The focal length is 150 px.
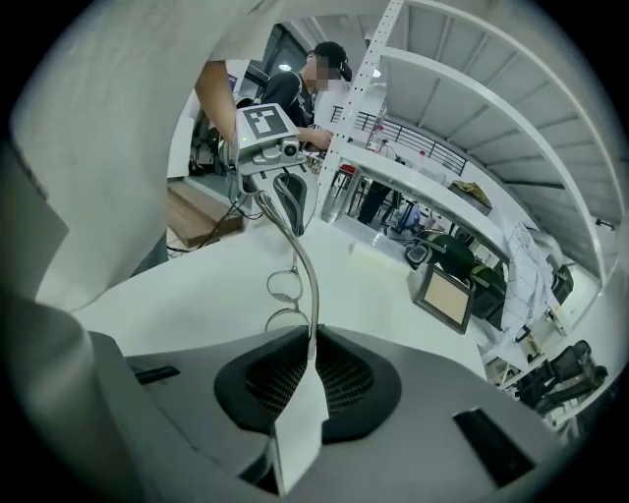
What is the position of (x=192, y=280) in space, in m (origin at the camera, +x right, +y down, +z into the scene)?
(-0.166, 0.041, 0.168)

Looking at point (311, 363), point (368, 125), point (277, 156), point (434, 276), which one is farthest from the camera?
point (368, 125)

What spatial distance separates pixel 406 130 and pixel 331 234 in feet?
18.771

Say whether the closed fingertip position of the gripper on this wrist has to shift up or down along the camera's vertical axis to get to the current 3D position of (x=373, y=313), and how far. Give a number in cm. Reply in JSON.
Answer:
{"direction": "down", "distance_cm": 5.2}

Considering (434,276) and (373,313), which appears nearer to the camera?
(373,313)

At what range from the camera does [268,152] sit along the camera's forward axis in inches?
7.04

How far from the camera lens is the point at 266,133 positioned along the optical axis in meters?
0.162

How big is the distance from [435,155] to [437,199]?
225.49 inches

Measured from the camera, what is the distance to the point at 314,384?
0.392ft

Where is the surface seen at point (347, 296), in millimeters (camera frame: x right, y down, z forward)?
(58, 78, 244)

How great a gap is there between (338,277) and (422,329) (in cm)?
18.9

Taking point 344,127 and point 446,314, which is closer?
point 446,314

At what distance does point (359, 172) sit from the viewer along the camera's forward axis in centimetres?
89.2

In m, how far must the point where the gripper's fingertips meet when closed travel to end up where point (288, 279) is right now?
0.131

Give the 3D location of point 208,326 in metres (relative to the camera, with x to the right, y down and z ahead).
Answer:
(-0.114, 0.083, 0.132)

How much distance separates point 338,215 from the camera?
3.497 ft

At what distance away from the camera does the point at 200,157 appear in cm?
238.4

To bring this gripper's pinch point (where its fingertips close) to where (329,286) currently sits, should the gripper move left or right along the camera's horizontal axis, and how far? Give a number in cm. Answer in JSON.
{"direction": "right", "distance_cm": 3.5}

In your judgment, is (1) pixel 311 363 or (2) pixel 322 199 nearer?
(1) pixel 311 363

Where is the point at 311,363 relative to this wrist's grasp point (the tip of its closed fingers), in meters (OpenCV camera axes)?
(0.004, 0.071, 0.033)

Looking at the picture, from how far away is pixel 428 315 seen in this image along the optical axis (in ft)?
0.838

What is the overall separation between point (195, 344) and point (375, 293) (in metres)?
0.291

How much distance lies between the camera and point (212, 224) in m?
1.481

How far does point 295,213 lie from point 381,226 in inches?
132.61

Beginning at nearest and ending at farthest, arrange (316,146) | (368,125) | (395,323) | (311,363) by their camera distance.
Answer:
(311,363) → (395,323) → (316,146) → (368,125)

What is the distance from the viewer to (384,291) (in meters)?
0.286

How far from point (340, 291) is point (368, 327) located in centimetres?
7.5
